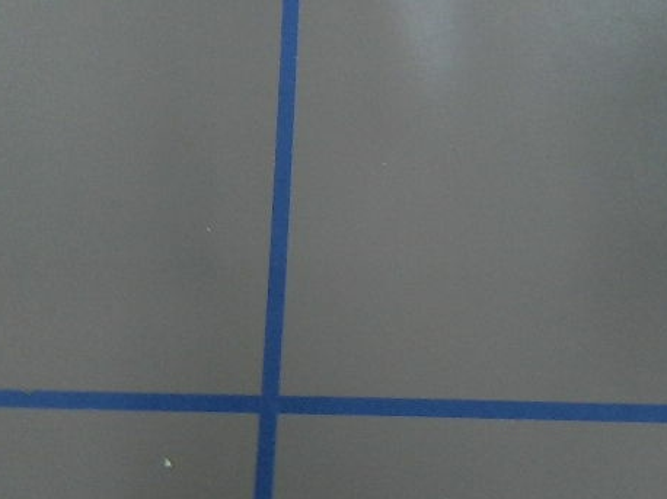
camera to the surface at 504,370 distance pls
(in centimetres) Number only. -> 37.5
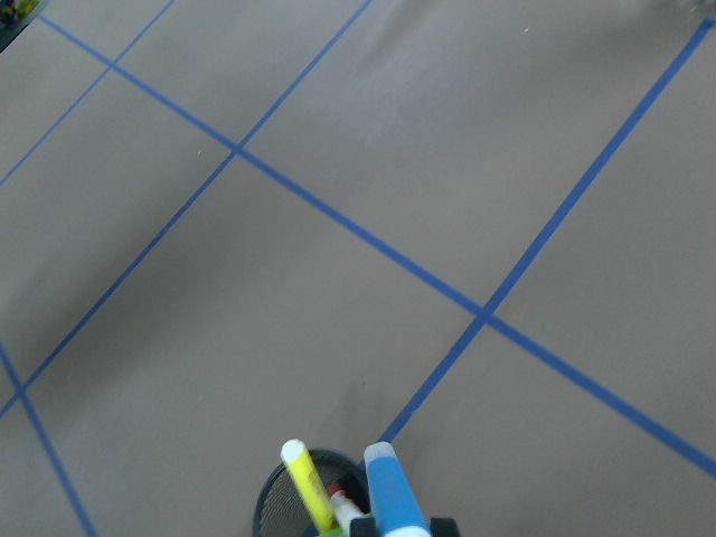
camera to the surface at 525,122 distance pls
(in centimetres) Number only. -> 52.3
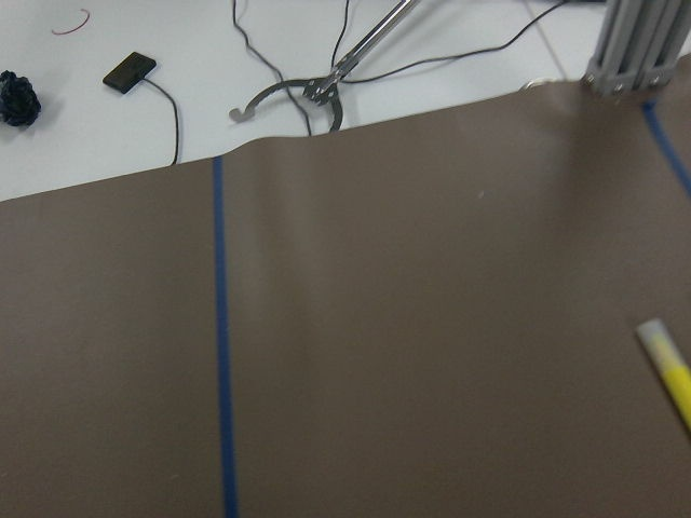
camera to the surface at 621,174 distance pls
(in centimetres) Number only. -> 37.8
